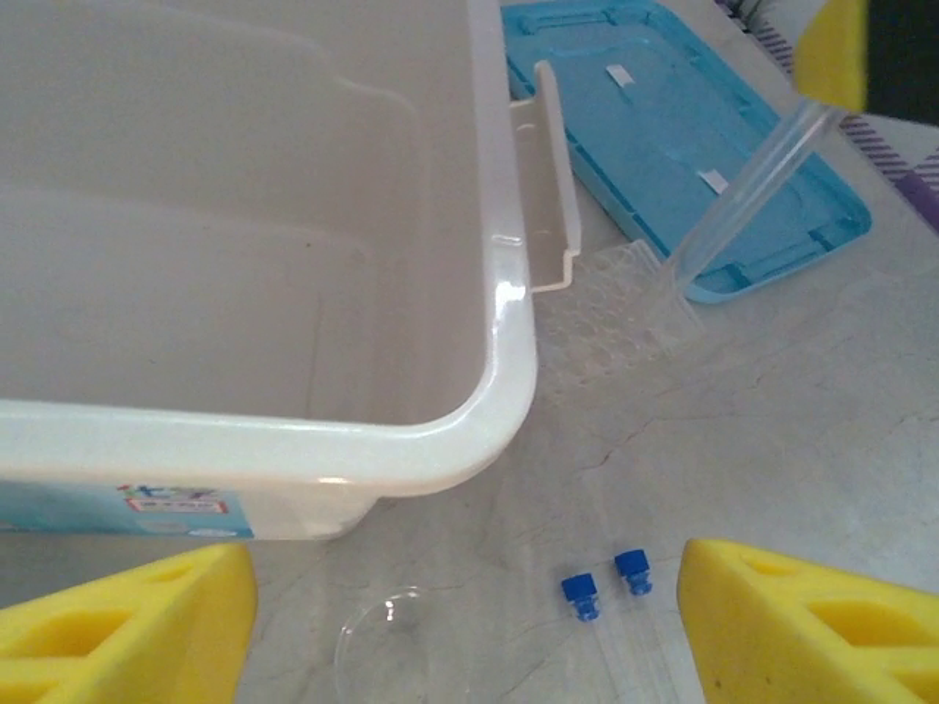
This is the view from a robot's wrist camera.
| the sticker at (125, 509) distance from viewpoint | 19 cm. |
| remaining fingertip advance to the plastic box at (266, 304) | 23 cm. |
| fingertip-to-plastic box at (266, 304) lateral offset | Left: 11 cm. |
| the sticker at (125, 509) offset from gripper (L/R) | Left: 11 cm. |
